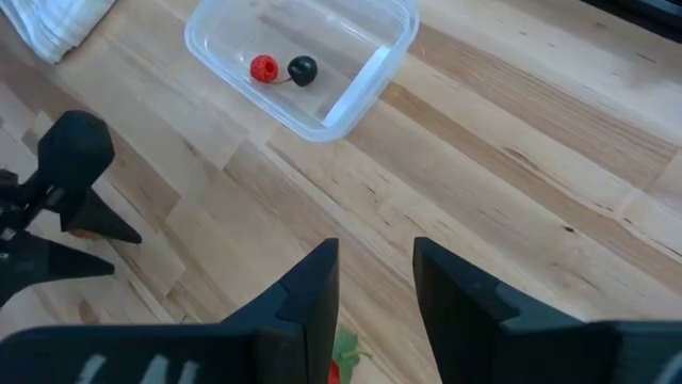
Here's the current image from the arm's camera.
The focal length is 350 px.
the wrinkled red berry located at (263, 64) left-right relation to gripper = left
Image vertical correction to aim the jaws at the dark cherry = up
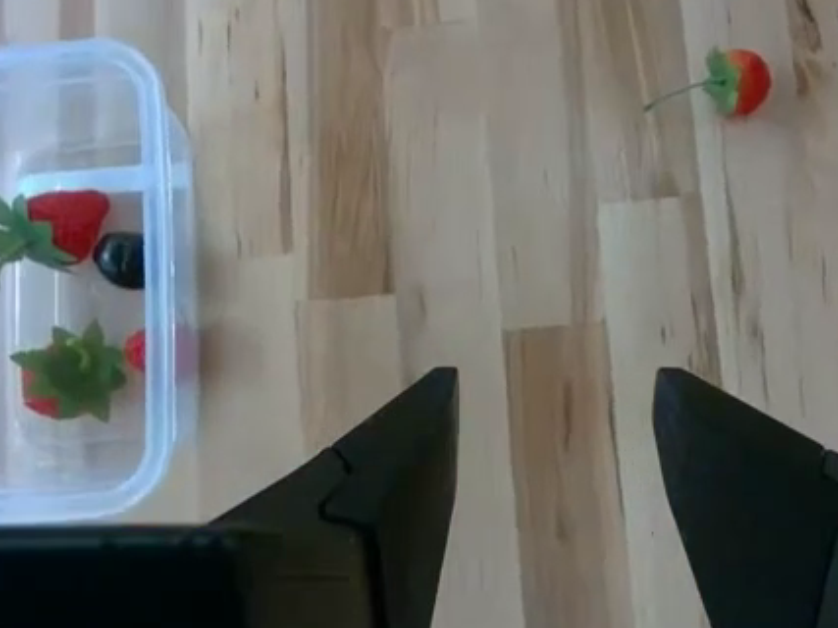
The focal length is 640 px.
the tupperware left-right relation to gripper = left
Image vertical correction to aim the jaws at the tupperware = up
